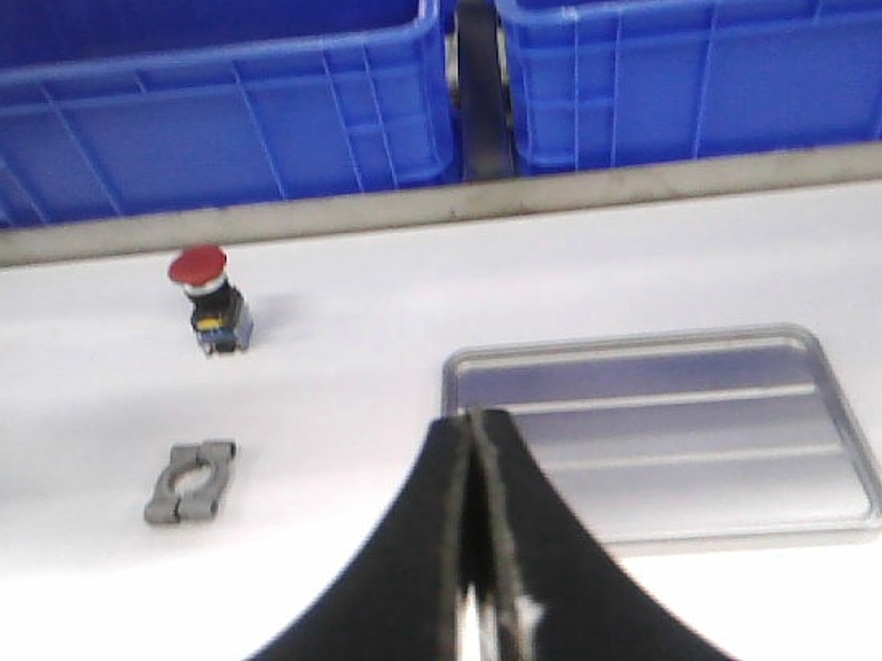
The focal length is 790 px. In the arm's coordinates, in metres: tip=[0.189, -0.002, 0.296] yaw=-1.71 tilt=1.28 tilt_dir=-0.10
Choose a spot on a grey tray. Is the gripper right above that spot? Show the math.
Grey tray: pixel (717, 435)
Going straight down, the gripper lands: below the picture
Error right in the picture: about 0.103 m
Error up in the picture: about 0.229 m
Picture right, in the arm's axes = (cos(yaw), sin(yaw)) = (cos(-1.71), sin(-1.71)) = (-0.139, -0.990)
Picture up, in the arm's axes = (-sin(yaw), cos(yaw)) = (0.990, -0.139)
Move = error right * picture right + error up * picture up = 0.103 * (-0.139, -0.990) + 0.229 * (0.990, -0.139) = (0.212, -0.134) m
New position = tip + move = (0.189, -0.002) + (0.212, -0.134) = (0.401, -0.136) m
Distance to move = sqrt(0.212^2 + (-0.134)^2) = 0.251 m
Lined up (within 0.02 m)? 0.251 >= 0.02, so no
